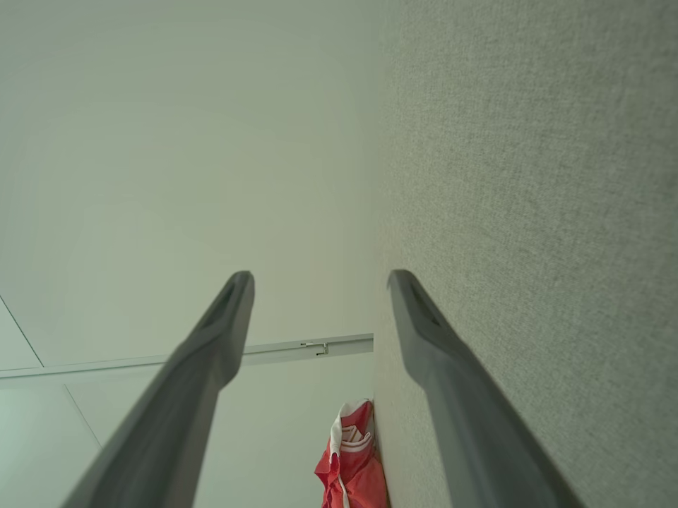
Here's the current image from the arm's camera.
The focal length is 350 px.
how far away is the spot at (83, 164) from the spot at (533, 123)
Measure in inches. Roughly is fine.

around 24 in

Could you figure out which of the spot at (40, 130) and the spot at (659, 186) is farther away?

the spot at (40, 130)

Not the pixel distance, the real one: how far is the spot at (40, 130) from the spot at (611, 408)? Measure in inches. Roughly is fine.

around 28 in

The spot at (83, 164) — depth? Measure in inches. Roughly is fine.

around 20 in

